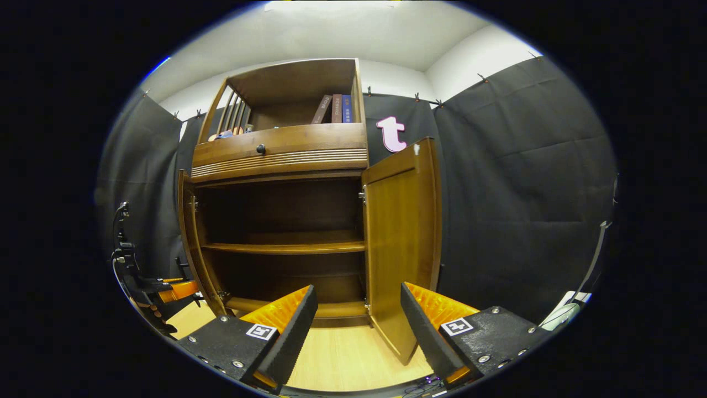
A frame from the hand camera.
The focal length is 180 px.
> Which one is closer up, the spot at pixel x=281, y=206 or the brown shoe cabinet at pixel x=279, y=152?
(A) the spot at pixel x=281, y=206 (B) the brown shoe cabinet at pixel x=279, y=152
B
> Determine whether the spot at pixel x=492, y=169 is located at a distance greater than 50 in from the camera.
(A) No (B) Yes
A
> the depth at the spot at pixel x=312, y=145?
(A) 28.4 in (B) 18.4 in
B
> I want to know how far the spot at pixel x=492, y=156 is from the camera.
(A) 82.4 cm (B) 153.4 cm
A
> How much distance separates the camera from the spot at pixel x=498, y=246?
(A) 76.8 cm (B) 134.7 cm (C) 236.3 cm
A
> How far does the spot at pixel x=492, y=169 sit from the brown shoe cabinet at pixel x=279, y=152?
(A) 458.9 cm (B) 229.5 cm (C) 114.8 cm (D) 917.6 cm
C
